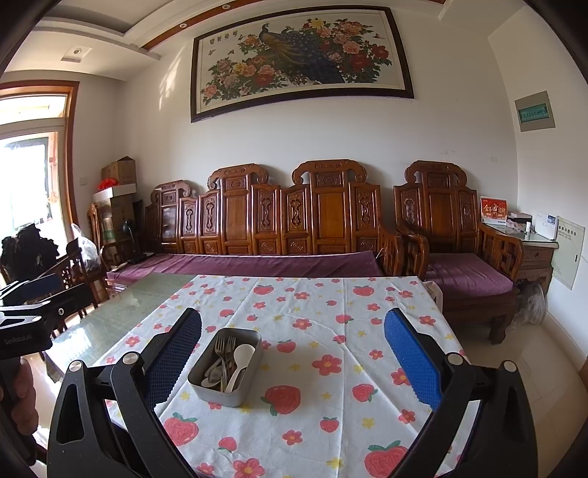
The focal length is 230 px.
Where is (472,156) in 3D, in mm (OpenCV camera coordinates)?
(1391, -708, 1227)

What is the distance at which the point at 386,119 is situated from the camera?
1.333 metres

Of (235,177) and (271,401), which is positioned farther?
(235,177)

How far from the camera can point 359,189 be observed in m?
1.470

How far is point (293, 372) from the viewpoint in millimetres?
464

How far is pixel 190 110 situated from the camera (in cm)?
157.6

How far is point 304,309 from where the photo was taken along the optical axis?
28.42 inches

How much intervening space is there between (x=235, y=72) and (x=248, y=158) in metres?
0.801

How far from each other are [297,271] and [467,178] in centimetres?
147.0

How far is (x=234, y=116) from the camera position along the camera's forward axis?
1547 millimetres

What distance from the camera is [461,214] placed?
1294 millimetres

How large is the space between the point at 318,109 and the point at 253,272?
48.41 inches

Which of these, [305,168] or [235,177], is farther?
[235,177]

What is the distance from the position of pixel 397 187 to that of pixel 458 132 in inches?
28.97

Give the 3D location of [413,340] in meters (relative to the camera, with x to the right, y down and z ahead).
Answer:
(0.051, 0.039, 0.081)

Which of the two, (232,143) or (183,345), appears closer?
(183,345)

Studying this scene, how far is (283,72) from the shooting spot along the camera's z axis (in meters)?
1.348
